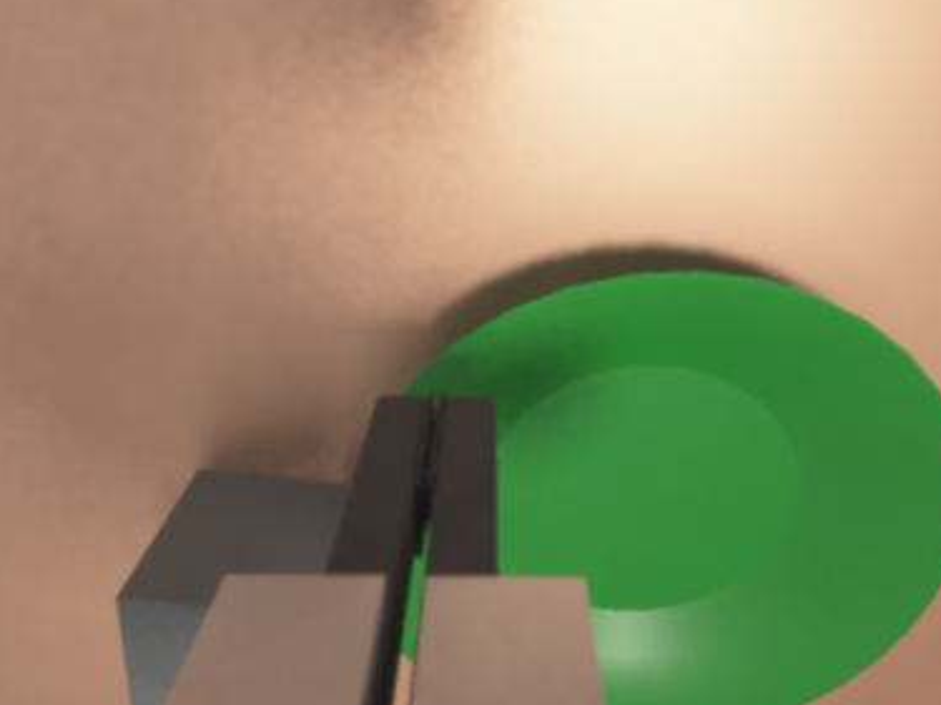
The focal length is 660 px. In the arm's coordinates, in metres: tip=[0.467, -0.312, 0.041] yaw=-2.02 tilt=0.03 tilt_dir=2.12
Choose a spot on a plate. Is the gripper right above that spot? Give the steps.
Plate: pixel (713, 487)
Where the gripper would land: (445, 372)
Error right in the image ≈ 0.076 m
Error up in the image ≈ -0.047 m
Image right, in the arm's axes = (cos(yaw), sin(yaw)) = (cos(-2.02), sin(-2.02)) = (-0.434, -0.901)
Image up, in the arm's axes = (-sin(yaw), cos(yaw)) = (0.901, -0.434)
Move = error right × image right + error up × image up = 0.076 × (-0.434, -0.901) + (-0.047) × (0.901, -0.434) = (-0.075, -0.048) m
Goal = tip + move = (0.467, -0.312) + (-0.075, -0.048) = (0.392, -0.360) m
Length of the move = √((-0.075)² + (-0.048)²) = 0.089 m
Lined up (within 0.02 m)? 0.089 ≥ 0.02, so no
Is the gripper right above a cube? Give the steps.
Cube: pixel (199, 558)
Where the gripper would land: (445, 372)
Error right in the image ≈ -0.062 m
Error up in the image ≈ -0.050 m
Image right, in the arm's axes = (cos(yaw), sin(yaw)) = (cos(-2.02), sin(-2.02)) = (-0.434, -0.901)
Image up, in the arm's axes = (-sin(yaw), cos(yaw)) = (0.901, -0.434)
Move = error right × image right + error up × image up = -0.062 × (-0.434, -0.901) + (-0.050) × (0.901, -0.434) = (-0.018, 0.078) m
Goal = tip + move = (0.467, -0.312) + (-0.018, 0.078) = (0.449, -0.234) m
Length of the move = √((-0.018)² + 0.078²) = 0.080 m
Lined up (within 0.02 m)? 0.080 ≥ 0.02, so no
